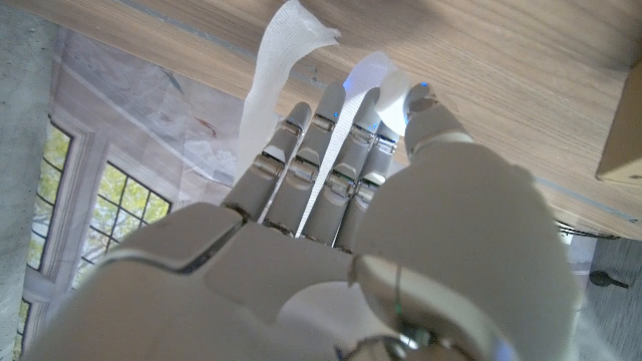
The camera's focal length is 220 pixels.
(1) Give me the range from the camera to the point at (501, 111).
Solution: Its depth is about 22.8 cm.
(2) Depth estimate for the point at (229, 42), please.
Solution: Looks like 28.9 cm.
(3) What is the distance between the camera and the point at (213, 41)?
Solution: The camera is 30.2 cm from the point at (213, 41).
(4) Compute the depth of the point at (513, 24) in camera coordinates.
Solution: Roughly 13.7 cm.
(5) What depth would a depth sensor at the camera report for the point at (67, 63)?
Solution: About 49.4 cm from the camera.
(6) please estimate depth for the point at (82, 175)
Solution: 51.3 cm, roughly.
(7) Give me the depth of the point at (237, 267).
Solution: Estimated at 5.8 cm.
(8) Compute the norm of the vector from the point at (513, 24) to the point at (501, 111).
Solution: Around 11.3 cm.
